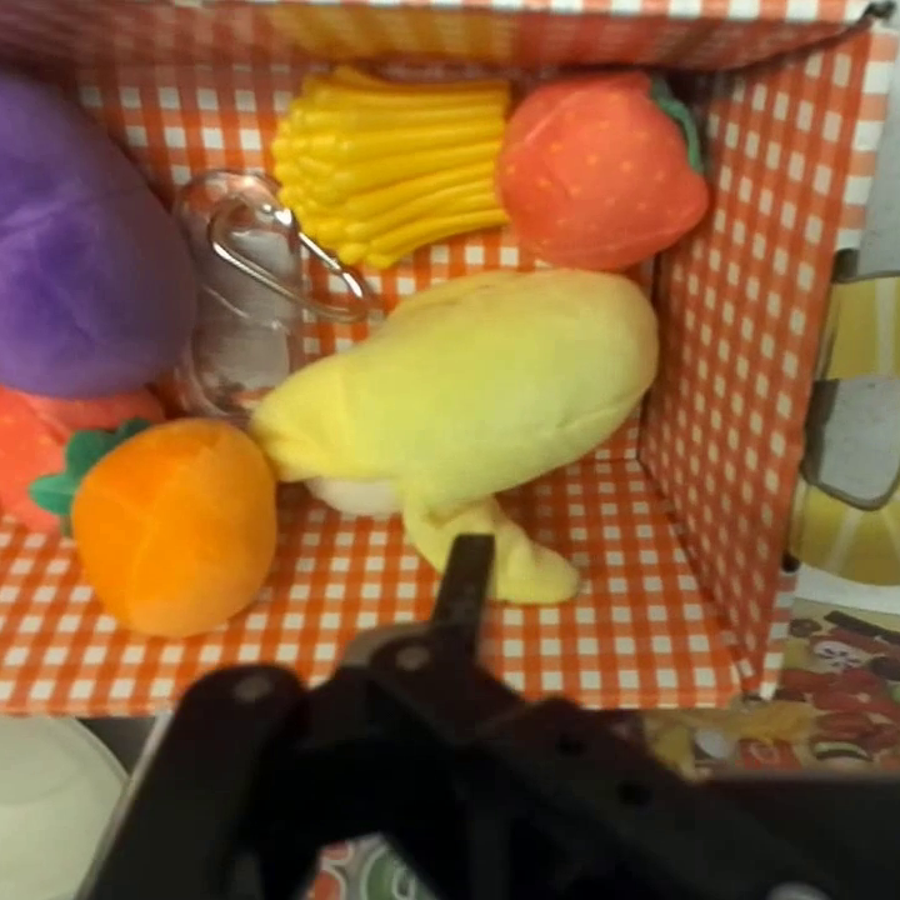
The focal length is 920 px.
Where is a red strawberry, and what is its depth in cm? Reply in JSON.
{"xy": [598, 171], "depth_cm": 22.1}
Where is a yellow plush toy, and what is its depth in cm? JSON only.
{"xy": [475, 380], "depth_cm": 24.2}
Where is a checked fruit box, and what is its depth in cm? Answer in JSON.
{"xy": [755, 314], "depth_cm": 22.7}
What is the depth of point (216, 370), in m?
0.288
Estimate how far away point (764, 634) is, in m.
0.247
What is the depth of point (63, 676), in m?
0.248
